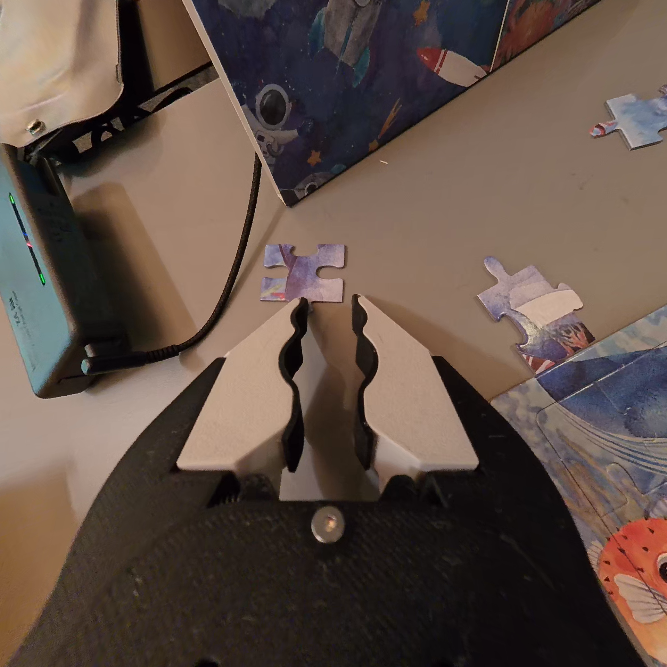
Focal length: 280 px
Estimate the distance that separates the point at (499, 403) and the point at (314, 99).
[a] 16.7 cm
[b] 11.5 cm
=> a
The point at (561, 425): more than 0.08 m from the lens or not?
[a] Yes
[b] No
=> a
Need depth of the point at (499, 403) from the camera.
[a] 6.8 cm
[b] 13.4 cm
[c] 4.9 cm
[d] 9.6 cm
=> b
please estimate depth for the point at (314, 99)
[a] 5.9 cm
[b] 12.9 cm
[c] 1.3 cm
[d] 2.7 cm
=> b
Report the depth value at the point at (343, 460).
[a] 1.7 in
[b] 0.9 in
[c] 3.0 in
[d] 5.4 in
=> d
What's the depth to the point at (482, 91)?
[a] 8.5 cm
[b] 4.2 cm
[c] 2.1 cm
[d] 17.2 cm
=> d
